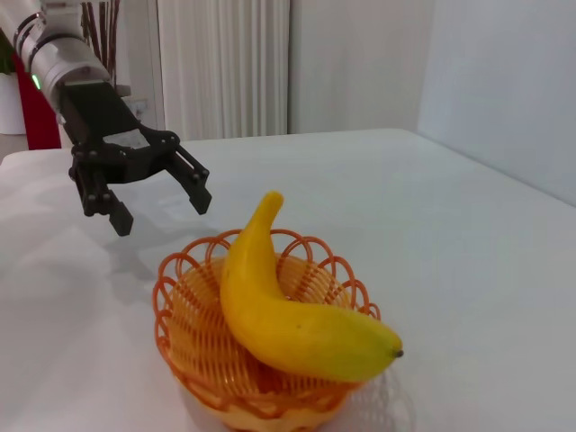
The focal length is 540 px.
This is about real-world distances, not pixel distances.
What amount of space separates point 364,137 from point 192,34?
992 millimetres

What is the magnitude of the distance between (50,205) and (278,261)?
0.29m

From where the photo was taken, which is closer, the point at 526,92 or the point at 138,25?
the point at 526,92

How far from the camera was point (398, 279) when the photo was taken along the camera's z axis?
1.414ft

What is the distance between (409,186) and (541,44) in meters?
0.21

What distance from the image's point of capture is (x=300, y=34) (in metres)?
1.67

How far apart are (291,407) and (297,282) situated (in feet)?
0.45

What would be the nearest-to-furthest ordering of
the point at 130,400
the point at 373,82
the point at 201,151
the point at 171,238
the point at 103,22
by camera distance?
the point at 130,400 → the point at 171,238 → the point at 201,151 → the point at 373,82 → the point at 103,22

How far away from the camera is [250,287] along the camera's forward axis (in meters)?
0.31

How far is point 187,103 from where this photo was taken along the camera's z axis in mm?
1717

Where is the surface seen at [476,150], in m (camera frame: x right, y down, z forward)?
(0.246, -0.089, 0.737)

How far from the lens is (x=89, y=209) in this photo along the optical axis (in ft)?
1.45

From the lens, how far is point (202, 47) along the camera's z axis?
1.66 metres

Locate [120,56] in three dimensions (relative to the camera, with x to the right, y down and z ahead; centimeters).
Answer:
(-73.4, -68.2, 233.0)

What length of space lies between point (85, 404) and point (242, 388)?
0.08 meters

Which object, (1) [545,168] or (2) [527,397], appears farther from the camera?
(1) [545,168]

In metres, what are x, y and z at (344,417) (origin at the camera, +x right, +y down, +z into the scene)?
(0.027, 0.106, 0.292)

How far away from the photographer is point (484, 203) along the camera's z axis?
59.0 cm

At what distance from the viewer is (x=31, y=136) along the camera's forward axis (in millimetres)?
3005

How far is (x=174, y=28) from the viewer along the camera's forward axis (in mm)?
1622

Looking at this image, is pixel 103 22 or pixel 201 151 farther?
pixel 103 22

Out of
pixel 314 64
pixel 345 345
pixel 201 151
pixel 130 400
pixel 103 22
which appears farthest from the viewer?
pixel 103 22

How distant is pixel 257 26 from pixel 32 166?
115.5 centimetres
